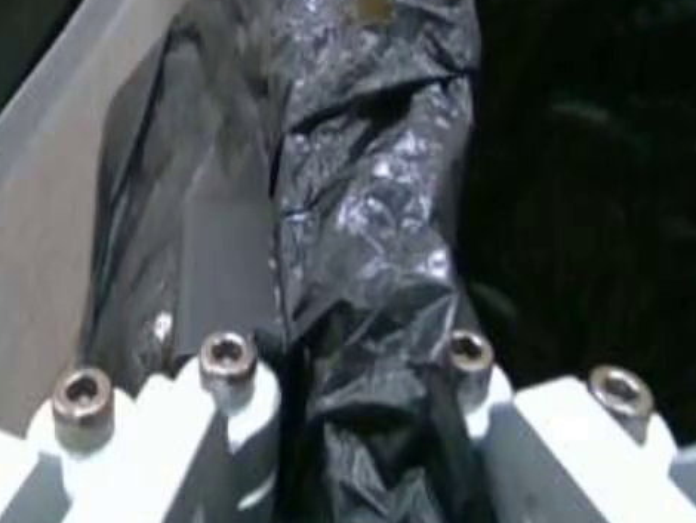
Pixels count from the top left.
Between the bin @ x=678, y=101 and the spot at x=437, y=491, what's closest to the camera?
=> spot at x=437, y=491
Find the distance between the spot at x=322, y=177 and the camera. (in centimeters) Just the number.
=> 10.6
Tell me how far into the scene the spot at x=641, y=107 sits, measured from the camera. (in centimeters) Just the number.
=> 21.2
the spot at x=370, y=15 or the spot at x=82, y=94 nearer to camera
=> spot at x=370, y=15
